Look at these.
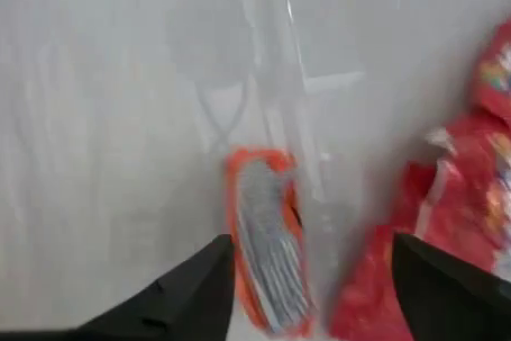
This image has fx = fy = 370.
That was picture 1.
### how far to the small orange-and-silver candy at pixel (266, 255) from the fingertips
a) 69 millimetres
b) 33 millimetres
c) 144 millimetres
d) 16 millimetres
b)

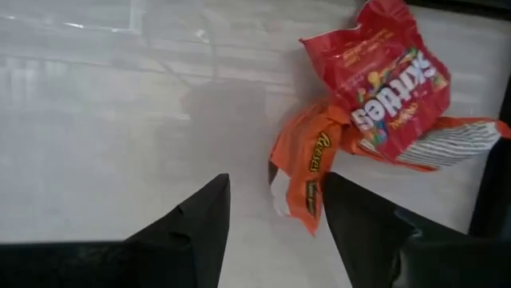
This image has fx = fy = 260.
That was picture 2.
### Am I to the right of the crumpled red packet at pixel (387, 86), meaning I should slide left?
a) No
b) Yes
a)

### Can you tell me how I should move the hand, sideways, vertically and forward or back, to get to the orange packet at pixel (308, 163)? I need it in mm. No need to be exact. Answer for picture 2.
Right by 12 millimetres, up by 8 millimetres, forward by 8 millimetres

